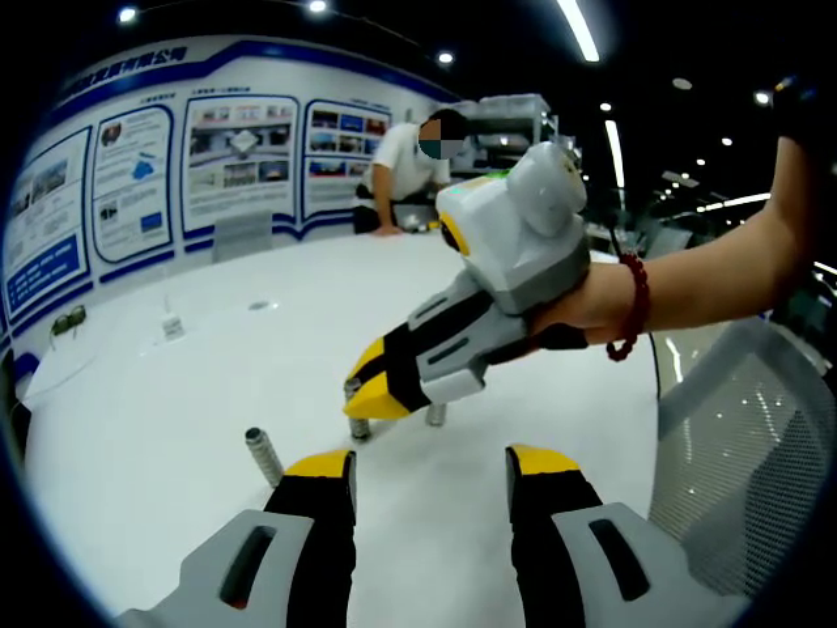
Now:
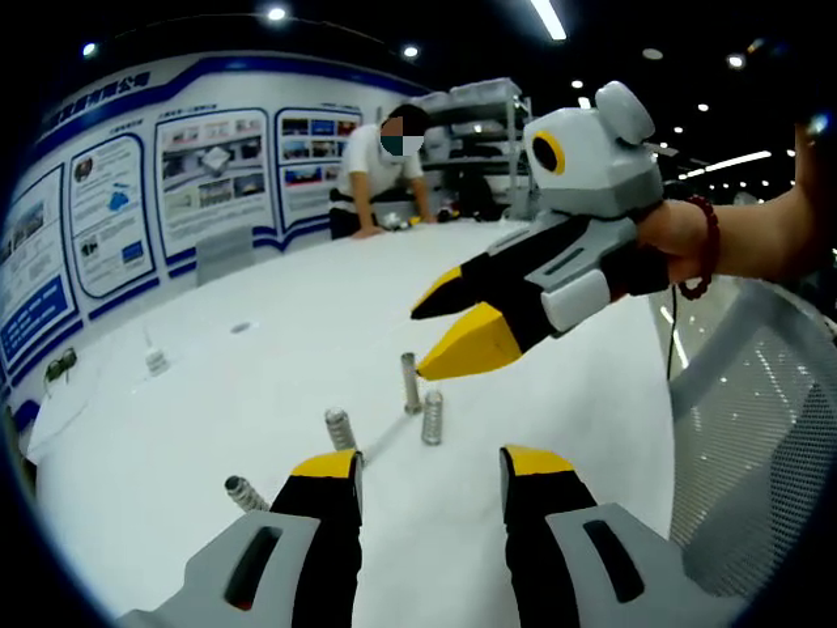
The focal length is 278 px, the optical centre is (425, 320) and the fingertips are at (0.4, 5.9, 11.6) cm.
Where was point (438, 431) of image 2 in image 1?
[443, 414]
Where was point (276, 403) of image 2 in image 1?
[291, 376]
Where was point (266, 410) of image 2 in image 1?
[280, 380]
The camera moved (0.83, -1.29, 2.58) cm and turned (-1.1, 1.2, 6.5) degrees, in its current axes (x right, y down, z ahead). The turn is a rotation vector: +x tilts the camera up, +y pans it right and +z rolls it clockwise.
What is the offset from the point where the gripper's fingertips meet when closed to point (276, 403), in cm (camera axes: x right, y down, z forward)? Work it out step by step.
In image 1: (291, 376)
Lens distortion: too large to triangulate
Depth: about 24.8 cm
Right of the camera: about -15.4 cm
Down from the camera: about 8.5 cm
Offset = (right, down, depth) - fingertips = (-15.4, 8.5, 24.8) - (0.4, 5.9, 11.6) = (-15.8, 2.6, 13.2) cm
Would closing now pinch that exact spot? no
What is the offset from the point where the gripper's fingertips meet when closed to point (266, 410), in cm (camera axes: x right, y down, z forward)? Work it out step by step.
In image 1: (280, 380)
Lens distortion: too large to triangulate
Depth: about 23.7 cm
Right of the camera: about -16.1 cm
Down from the camera: about 9.0 cm
Offset = (right, down, depth) - fingertips = (-16.1, 9.0, 23.7) - (0.4, 5.9, 11.6) = (-16.5, 3.1, 12.1) cm
Would closing now pinch that exact spot? no
